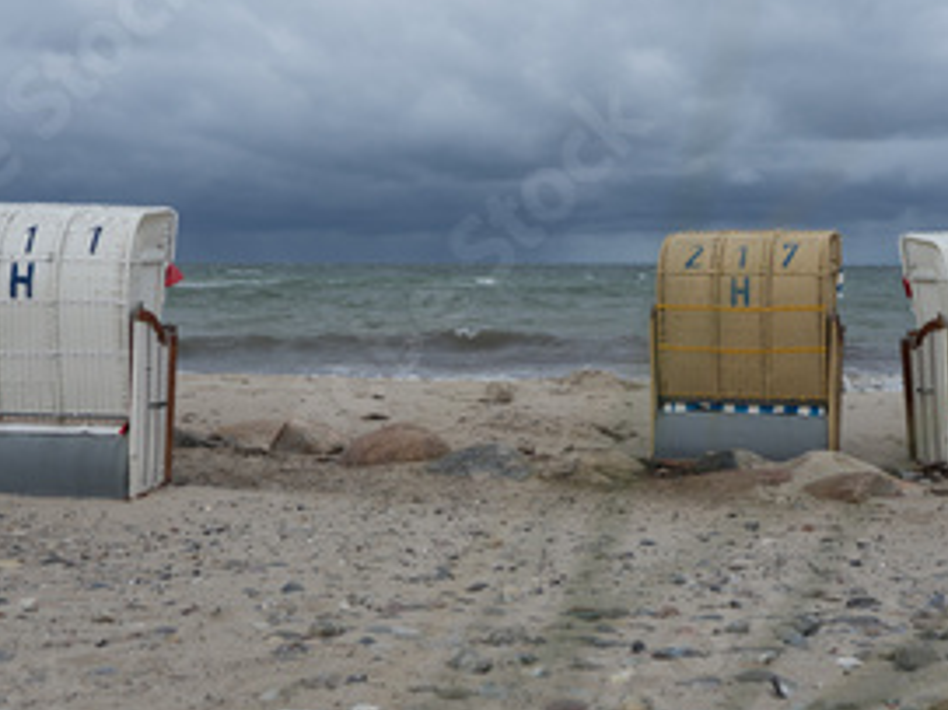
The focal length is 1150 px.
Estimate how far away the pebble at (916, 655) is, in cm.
509.4
